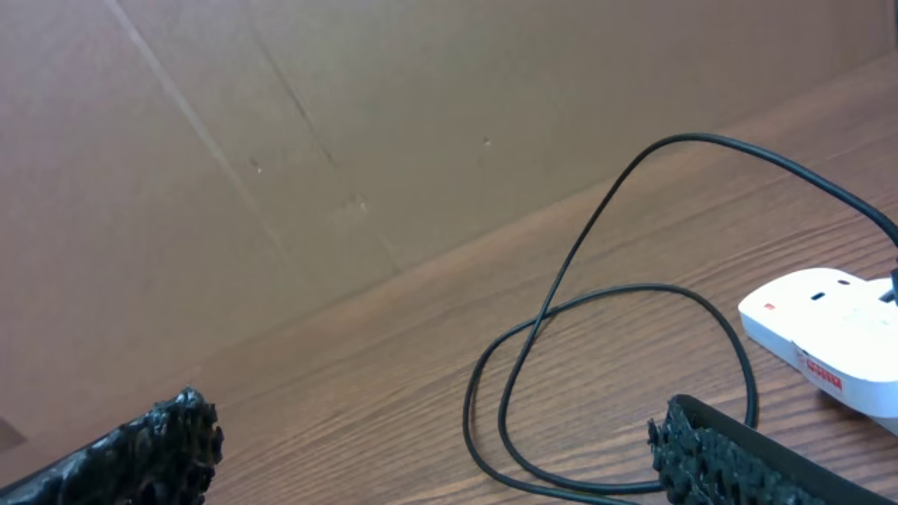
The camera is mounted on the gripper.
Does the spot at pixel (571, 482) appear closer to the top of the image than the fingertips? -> no
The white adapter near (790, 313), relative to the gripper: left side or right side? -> right
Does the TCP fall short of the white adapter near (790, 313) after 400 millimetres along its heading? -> no
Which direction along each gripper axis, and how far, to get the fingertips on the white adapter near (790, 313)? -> 205 millimetres right, 75 millimetres down and 159 millimetres forward
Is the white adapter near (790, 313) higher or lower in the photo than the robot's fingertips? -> higher
